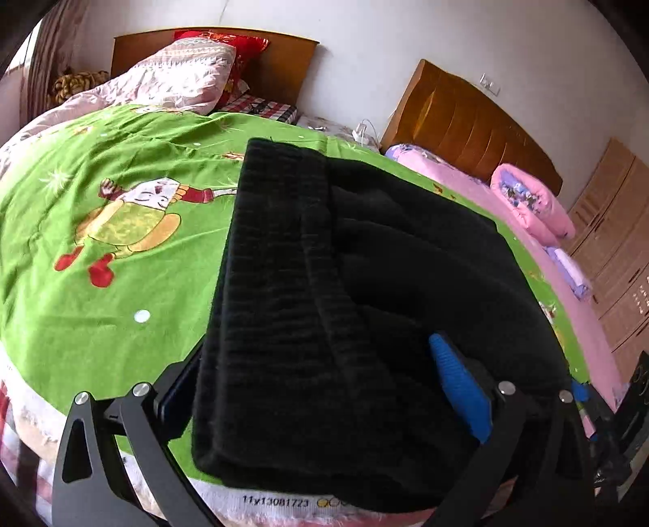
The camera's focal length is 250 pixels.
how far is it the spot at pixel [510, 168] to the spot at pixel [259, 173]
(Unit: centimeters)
179.3
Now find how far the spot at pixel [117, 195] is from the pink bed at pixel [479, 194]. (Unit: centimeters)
140.4
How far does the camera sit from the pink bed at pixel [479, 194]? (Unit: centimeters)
109.0
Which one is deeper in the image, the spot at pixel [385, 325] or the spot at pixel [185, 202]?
spot at pixel [185, 202]
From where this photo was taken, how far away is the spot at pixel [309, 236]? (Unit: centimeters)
10.5
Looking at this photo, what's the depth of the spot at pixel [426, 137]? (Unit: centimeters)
126.8
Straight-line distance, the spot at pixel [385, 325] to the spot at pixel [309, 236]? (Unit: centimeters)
5.3
